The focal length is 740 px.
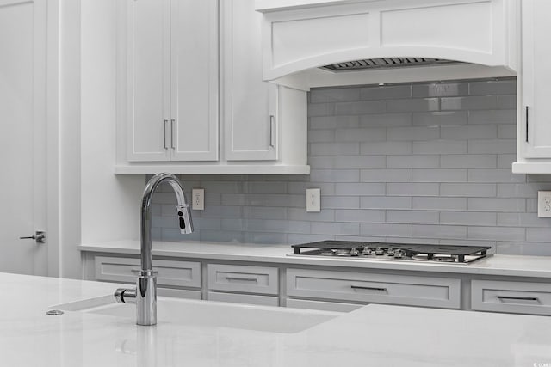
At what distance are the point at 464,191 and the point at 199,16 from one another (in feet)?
5.77

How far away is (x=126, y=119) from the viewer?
447 cm

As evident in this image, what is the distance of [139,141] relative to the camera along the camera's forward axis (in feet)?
14.5

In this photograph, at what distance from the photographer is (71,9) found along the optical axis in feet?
14.3

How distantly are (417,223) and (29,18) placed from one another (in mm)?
2626

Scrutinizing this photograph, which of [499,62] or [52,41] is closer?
[499,62]

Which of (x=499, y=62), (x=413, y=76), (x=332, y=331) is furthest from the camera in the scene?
(x=413, y=76)

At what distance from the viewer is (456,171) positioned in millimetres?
3850

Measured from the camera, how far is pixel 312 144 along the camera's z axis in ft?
13.9

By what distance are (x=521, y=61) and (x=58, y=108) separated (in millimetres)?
2606

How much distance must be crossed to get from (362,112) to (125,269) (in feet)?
5.22

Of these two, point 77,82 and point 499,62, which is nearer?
point 499,62

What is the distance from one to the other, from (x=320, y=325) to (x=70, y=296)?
915mm

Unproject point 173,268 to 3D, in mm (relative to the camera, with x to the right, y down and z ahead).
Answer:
(-552, 461, 3984)

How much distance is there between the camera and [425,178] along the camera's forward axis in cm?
393

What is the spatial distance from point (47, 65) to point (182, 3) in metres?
0.90

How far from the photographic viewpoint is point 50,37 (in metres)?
4.39

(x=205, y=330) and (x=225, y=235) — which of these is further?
(x=225, y=235)

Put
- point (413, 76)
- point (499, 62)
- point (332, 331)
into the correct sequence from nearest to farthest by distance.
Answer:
point (332, 331)
point (499, 62)
point (413, 76)

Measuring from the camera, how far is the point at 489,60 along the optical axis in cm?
327

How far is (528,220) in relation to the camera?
3.69m

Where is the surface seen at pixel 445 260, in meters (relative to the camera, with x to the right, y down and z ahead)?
(0.77, 0.35, 3.32)

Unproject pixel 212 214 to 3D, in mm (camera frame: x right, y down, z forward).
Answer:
(-393, 193, 4582)
